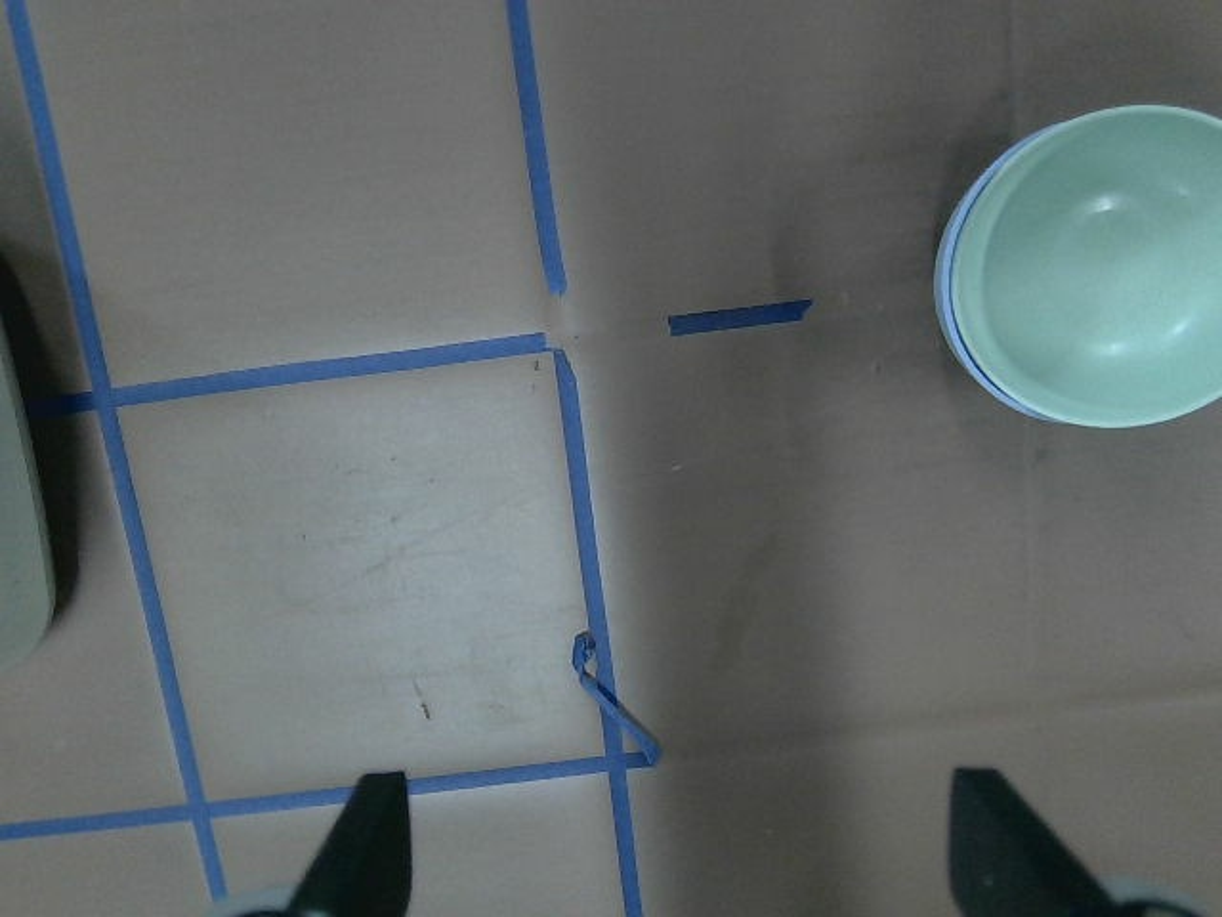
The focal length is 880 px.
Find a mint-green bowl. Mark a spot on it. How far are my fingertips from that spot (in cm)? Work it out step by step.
Where the fingertips would meet: at (684, 779), depth ≈ 16.0 cm
Mint-green bowl: at (1089, 256), depth ≈ 43.7 cm
Ahead = object depth − fingertip depth = 43.7 − 16.0 = 27.7 cm
Right of the fingertips ≈ 22.1 cm
Down from the fingertips ≈ -15.8 cm
Total distance = √(ahead² + right² + down²) = √(27.7² + 22.1² + (-15.8)²) = 38.8 cm
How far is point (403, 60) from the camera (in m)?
0.430
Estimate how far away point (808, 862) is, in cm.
51.5
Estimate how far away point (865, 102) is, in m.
0.437
